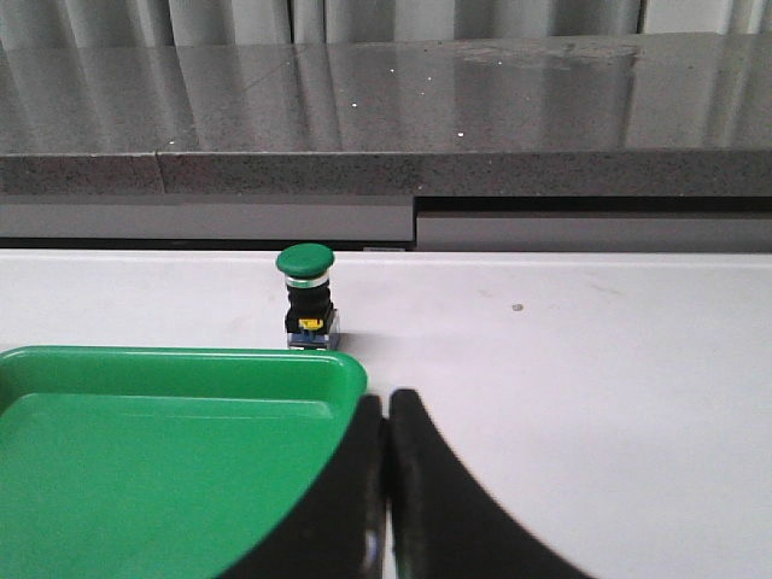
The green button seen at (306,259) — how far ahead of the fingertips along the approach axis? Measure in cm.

26.5 cm

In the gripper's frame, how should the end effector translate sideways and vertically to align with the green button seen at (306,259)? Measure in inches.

2.1 in left and 2.1 in down

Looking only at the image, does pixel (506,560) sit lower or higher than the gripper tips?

lower

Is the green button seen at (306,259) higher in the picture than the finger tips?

yes

